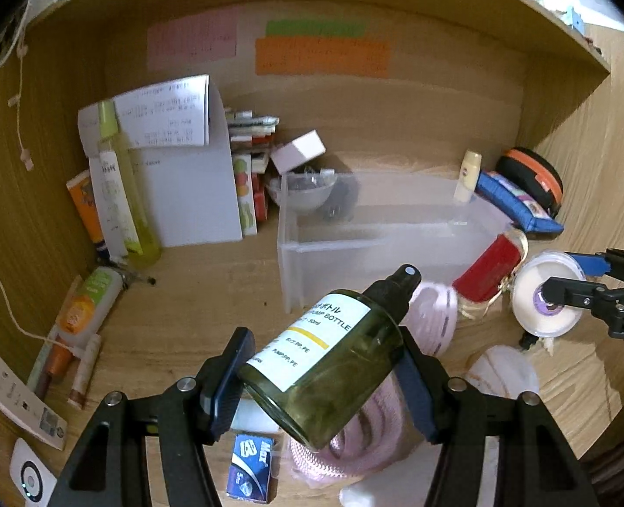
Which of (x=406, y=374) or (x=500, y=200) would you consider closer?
(x=406, y=374)

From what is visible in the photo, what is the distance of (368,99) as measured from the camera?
0.376 metres

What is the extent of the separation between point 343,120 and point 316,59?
11.3cm

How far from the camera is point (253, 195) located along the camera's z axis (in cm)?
33.9

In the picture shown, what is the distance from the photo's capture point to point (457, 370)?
0.620 ft

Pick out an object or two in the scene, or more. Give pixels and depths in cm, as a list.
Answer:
- green bottle [327,365]: 7.3 cm

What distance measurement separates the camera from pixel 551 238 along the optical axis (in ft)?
1.175

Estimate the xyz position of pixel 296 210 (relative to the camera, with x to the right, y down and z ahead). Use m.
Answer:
(-0.021, -0.059, 0.361)

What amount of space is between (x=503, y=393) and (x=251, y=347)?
171mm

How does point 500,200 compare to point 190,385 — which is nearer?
point 190,385

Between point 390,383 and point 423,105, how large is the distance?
0.435m

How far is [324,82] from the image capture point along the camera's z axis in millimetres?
355

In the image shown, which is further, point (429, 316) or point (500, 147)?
point (500, 147)

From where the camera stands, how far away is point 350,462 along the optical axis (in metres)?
0.119

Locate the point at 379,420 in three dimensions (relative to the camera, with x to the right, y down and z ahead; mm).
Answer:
(43, 107, 143)

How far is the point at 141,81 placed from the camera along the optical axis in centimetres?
29.6

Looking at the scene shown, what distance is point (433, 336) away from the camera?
17.0 centimetres

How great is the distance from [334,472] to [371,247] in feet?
0.542
